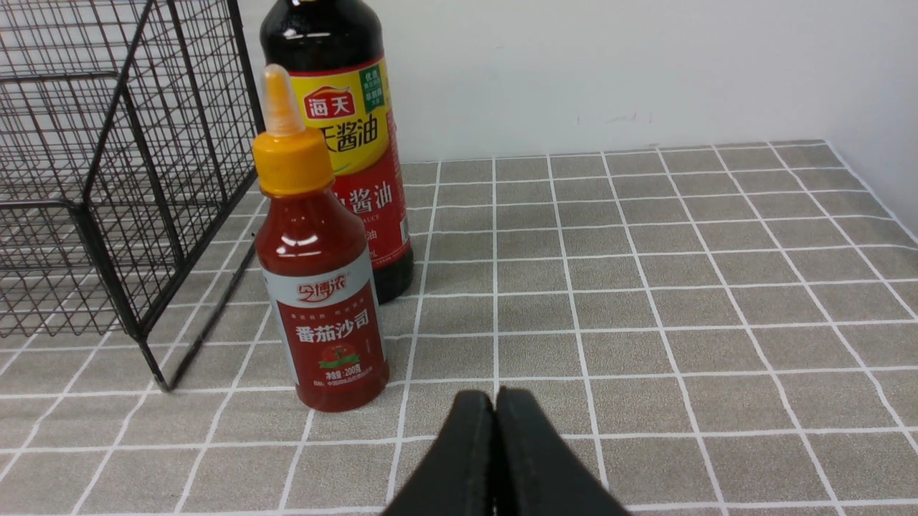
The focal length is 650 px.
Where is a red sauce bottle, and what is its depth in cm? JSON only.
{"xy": [310, 241], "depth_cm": 28.8}
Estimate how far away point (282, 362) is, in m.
0.382
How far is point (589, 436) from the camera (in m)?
0.320
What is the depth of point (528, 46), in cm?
55.0
